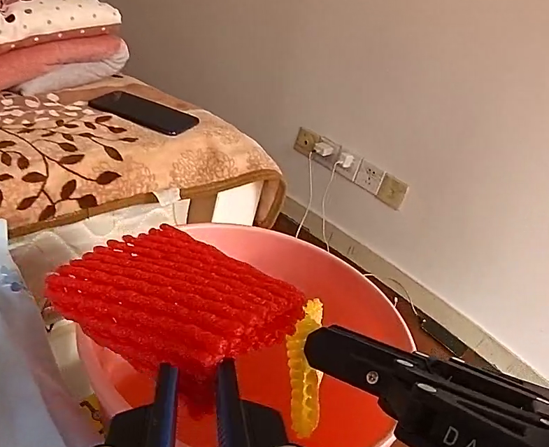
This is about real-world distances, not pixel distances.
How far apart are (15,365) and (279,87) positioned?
1397 millimetres

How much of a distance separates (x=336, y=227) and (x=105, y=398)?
1308 mm

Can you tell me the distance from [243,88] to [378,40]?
56.7cm

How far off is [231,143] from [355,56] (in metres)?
0.867

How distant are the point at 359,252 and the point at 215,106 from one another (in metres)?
0.802

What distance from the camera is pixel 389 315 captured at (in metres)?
0.306

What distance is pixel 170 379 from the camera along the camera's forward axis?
10.3 cm

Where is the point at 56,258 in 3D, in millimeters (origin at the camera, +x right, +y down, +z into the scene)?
(-239, 36, 432)

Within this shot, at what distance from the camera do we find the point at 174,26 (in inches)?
67.29

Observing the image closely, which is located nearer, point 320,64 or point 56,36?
point 56,36

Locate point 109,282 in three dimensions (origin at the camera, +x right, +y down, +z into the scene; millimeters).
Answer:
(-62, 22, 152)

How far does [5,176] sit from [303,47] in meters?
1.209

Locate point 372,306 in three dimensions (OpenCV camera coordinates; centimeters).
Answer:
(7.6, 6.1, 32.1)

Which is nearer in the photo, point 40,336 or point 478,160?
point 40,336

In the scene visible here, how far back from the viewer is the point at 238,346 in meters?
0.124

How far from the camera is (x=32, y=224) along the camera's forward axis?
37.1cm

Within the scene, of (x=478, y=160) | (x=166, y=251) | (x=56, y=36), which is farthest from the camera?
(x=478, y=160)

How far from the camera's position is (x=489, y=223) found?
1.141 meters

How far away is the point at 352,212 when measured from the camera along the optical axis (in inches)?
55.43

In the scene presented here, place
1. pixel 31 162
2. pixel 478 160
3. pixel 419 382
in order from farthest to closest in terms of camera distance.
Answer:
pixel 478 160 > pixel 31 162 > pixel 419 382

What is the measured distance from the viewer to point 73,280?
156mm

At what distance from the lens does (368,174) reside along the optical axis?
1.340m

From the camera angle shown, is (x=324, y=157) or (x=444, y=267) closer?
(x=444, y=267)
